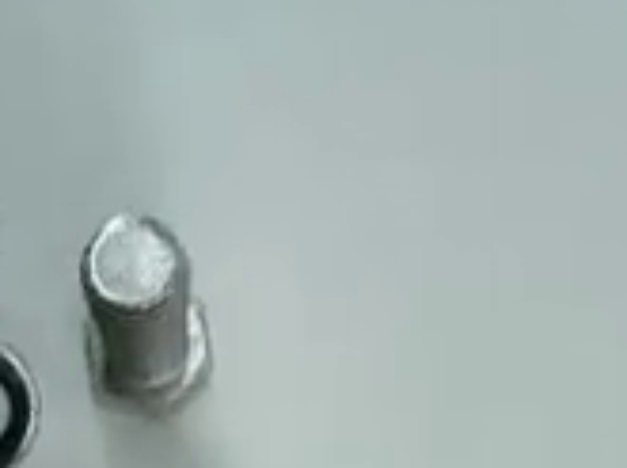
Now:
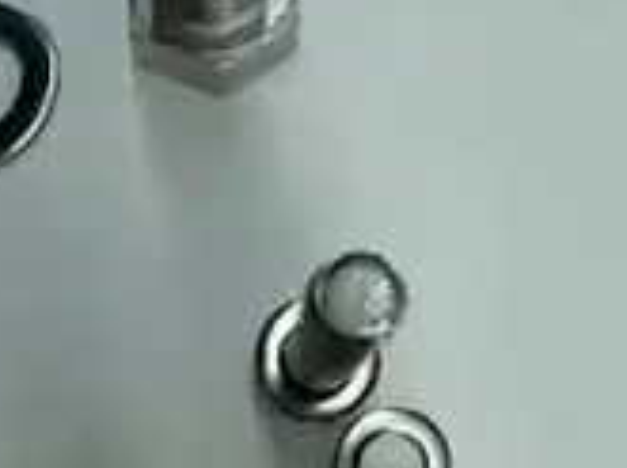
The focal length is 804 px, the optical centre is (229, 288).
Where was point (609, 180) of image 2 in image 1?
[452, 456]
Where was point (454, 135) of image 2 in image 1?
[332, 437]
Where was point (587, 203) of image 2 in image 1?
out of view
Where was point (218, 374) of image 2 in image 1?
out of view
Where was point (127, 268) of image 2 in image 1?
out of view
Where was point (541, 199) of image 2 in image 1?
out of view
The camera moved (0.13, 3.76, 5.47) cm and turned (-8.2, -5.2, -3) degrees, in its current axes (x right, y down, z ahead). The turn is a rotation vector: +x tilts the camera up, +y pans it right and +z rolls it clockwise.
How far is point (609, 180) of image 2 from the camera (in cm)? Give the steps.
Match in image 1: (452, 456)
Lens distortion: too large to triangulate
Estimated depth ≈ 13.5 cm
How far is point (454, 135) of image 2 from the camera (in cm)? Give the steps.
Match in image 1: (332, 437)
Lens distortion: too large to triangulate
Estimated depth ≈ 13.7 cm
